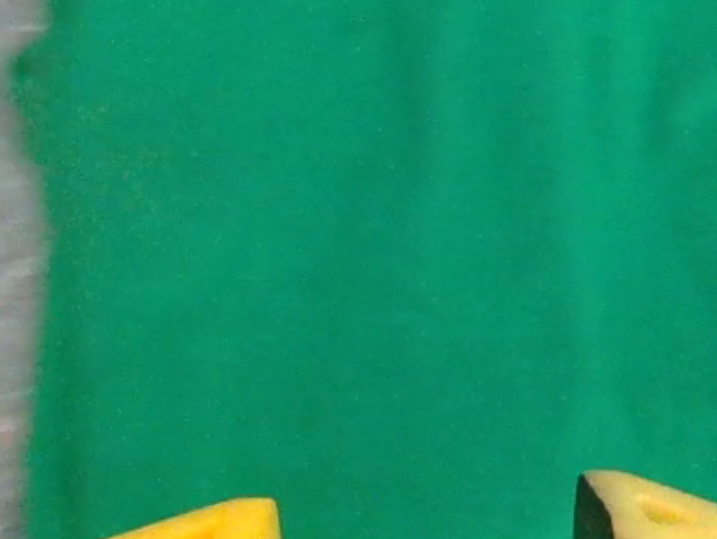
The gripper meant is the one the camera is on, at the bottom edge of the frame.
How far forward along the tool axis does the green cloth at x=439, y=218 sit relative to the gripper's fingertips? Answer: About 123 mm.
